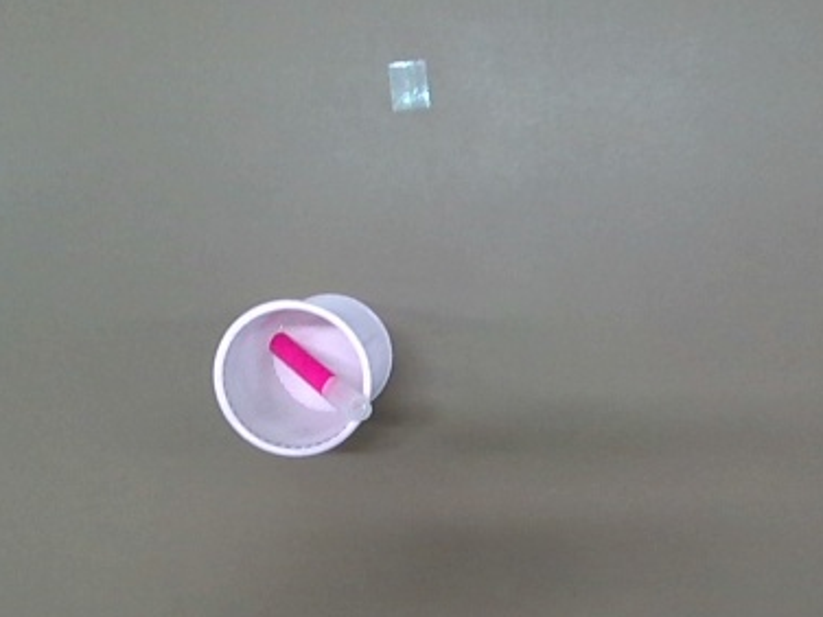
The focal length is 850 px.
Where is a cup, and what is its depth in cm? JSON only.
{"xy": [274, 410], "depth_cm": 53.4}
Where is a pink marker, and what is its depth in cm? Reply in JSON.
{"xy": [290, 353], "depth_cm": 55.0}
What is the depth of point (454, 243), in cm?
56.2
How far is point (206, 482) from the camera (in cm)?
59.3
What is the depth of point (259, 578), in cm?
60.6
